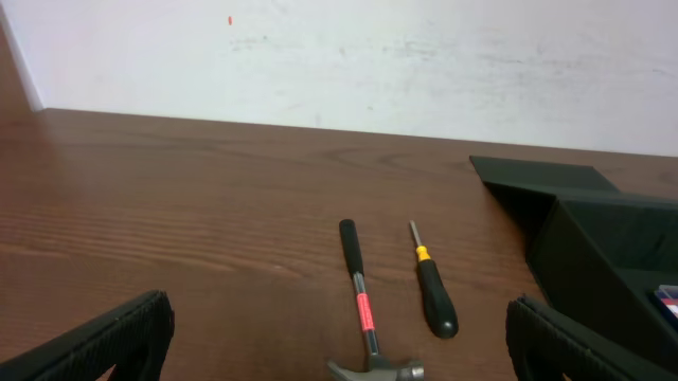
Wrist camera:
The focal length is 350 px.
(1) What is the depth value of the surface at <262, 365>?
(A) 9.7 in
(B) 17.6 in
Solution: (A) 9.7 in
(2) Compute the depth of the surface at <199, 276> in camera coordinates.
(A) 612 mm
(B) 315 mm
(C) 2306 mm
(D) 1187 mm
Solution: (B) 315 mm
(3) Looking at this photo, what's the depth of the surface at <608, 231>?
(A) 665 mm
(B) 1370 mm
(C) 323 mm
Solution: (C) 323 mm
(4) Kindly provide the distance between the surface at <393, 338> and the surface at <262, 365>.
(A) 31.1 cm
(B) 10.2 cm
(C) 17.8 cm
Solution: (B) 10.2 cm
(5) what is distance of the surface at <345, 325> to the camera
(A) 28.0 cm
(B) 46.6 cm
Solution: (A) 28.0 cm
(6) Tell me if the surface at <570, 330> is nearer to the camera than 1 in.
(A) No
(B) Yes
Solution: (A) No
